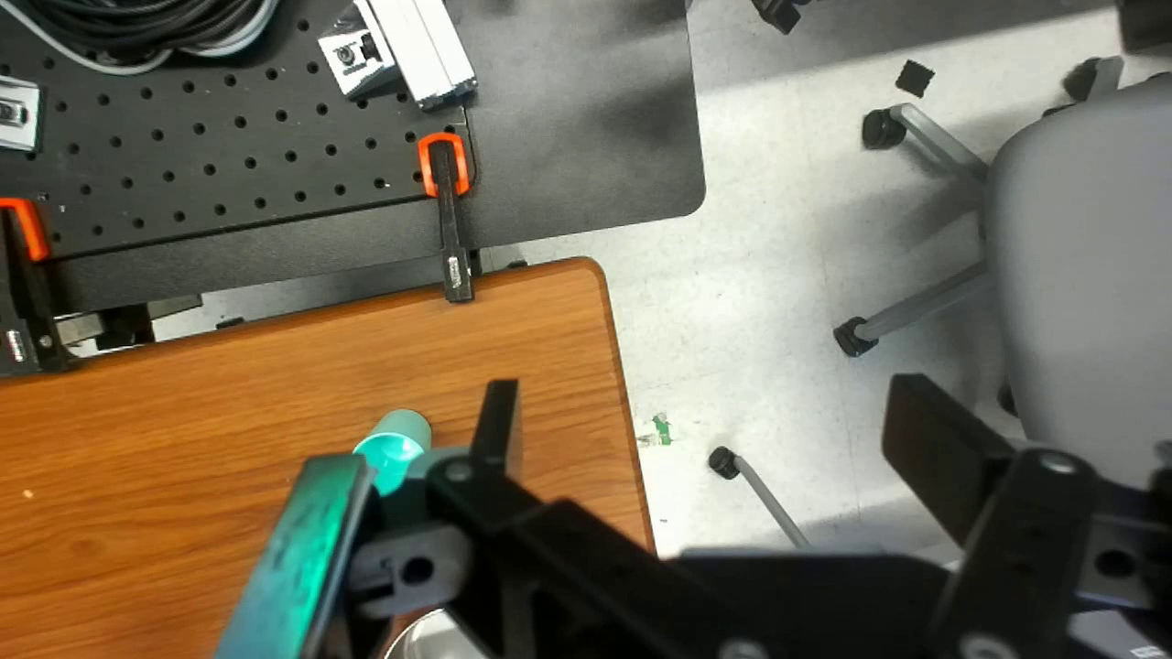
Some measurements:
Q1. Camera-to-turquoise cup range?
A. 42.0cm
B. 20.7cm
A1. A

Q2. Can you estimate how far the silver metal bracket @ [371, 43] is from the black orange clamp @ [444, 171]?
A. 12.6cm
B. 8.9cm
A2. B

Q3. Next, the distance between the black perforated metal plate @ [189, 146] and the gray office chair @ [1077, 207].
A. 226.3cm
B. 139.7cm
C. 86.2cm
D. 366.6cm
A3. C

